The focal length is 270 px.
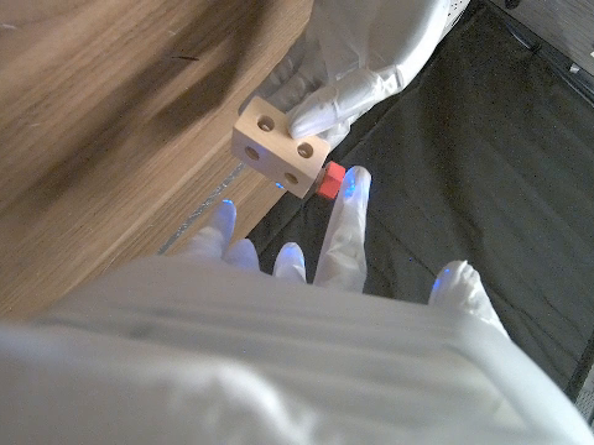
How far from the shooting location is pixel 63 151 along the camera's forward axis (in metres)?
0.204

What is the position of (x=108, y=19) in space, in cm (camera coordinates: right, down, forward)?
(-11.3, -11.3, 17.6)

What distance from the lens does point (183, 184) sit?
0.338 metres

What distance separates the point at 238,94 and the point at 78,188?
17.4 cm

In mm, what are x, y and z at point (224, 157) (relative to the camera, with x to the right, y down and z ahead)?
(-95, -79, 373)

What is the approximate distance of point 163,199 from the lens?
0.326m

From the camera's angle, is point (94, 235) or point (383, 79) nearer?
point (383, 79)

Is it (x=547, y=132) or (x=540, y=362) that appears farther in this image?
(x=547, y=132)

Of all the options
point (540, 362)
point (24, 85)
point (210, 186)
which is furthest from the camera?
point (540, 362)

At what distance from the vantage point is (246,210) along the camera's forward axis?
560 millimetres

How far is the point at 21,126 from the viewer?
0.176 m

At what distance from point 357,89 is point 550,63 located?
105.1 cm

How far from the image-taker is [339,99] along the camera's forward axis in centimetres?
18.6

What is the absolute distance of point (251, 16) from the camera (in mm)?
261

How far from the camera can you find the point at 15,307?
0.835ft

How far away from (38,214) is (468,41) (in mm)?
1070

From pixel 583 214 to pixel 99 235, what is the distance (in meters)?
1.066

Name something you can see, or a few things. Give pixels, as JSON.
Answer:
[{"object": "block", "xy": [279, 147]}, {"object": "red screw", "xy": [332, 182]}]
